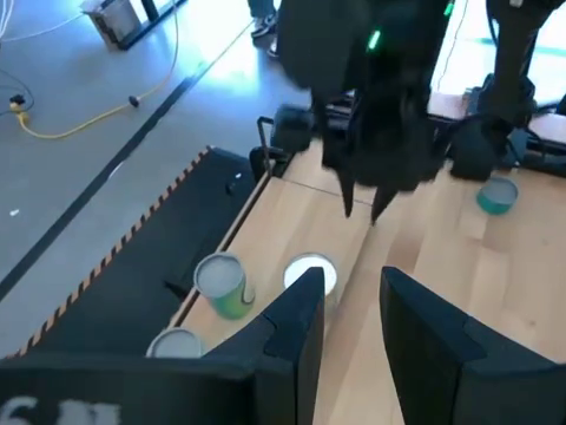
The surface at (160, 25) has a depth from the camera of 297 cm.
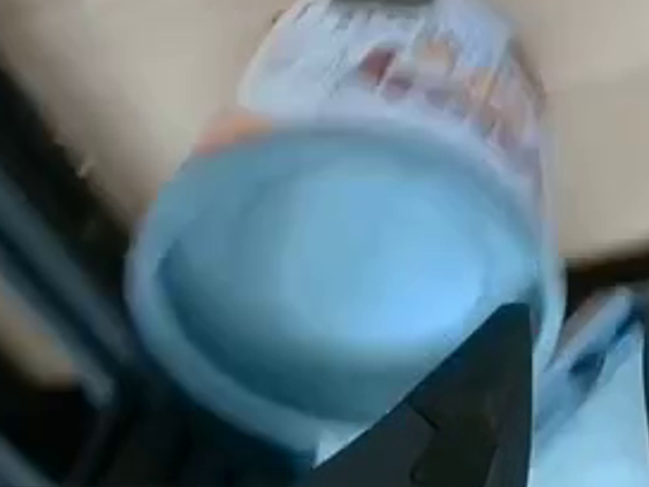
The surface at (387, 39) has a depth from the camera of 12 cm.
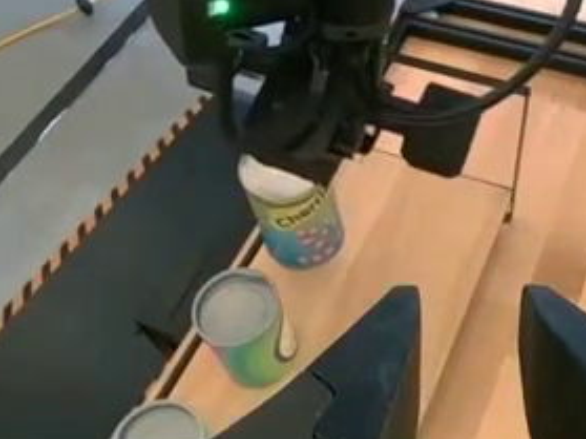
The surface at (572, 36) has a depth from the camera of 77 cm.
